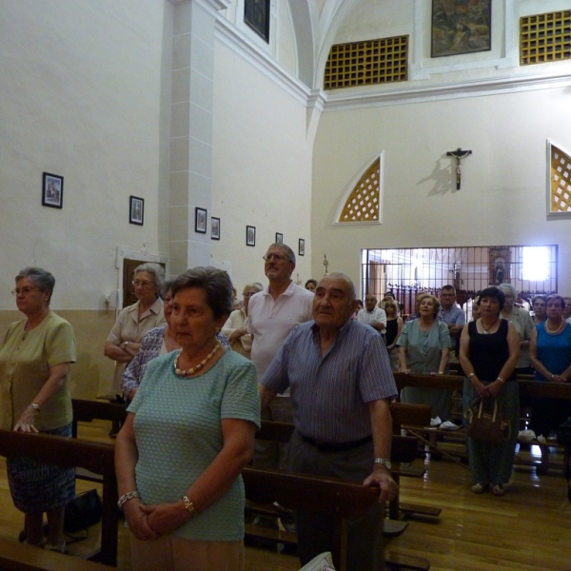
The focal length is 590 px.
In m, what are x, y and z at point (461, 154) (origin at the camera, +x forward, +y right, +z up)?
(10.34, 3.09, 2.30)

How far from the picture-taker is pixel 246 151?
9.41 meters

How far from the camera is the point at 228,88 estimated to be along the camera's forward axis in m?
8.94

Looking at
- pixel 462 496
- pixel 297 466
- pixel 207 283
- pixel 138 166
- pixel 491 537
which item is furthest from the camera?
pixel 138 166

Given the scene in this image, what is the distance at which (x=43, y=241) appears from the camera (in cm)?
580

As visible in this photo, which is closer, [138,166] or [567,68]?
[138,166]

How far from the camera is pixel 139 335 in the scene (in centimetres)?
350

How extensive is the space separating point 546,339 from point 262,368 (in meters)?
2.91

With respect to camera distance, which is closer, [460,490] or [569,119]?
[460,490]

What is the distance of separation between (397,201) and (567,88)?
10.9ft

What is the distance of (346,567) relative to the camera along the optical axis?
81.0 inches

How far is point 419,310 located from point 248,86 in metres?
5.68

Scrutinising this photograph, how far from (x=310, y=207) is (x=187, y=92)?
440 cm

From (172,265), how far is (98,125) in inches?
78.1

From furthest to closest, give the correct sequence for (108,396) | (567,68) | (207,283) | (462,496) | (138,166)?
1. (567,68)
2. (138,166)
3. (108,396)
4. (462,496)
5. (207,283)

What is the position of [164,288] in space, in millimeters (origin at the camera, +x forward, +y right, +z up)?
(2949, -609, -17)

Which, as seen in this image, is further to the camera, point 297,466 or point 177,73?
point 177,73

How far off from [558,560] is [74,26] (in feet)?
20.7

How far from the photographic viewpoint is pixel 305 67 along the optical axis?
36.6ft

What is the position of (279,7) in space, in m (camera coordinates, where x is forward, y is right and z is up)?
(10.38, -0.11, 4.92)

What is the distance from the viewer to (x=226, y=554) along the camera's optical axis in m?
1.56

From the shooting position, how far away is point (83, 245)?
6281mm

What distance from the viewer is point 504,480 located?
13.6 ft
